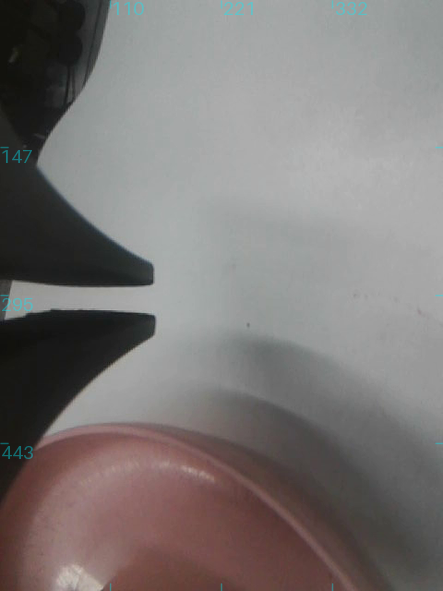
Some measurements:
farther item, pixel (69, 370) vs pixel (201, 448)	pixel (201, 448)
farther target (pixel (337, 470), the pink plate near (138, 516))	pink plate near (138, 516)
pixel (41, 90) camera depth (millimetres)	220
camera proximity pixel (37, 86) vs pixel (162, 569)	pixel (162, 569)
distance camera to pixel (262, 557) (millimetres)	171
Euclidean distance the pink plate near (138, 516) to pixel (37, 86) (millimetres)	201
